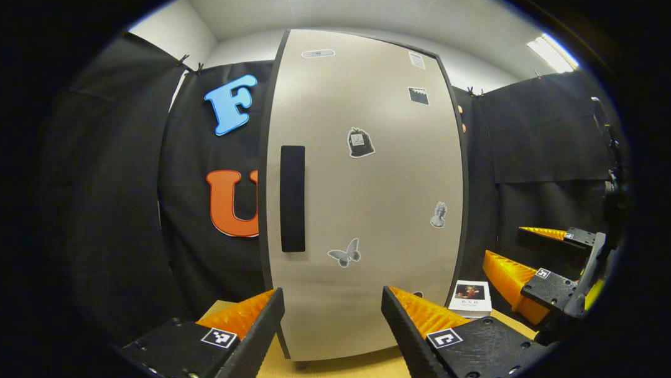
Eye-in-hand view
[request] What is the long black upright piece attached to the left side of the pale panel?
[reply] A door handle.
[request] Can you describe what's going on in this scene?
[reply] A pale, dark-edged panel with a black handle and several grey stickers stands upright on a light-coloured surface. Black fabric hangs behind it, with big colourful letters on the left. Orange-tipped gripper fingers reach in from the bottom and right edges.
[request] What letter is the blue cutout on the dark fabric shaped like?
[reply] It is shaped like a capital letter F.
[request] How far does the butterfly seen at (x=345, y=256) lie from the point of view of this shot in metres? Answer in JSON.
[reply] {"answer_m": 0.280}
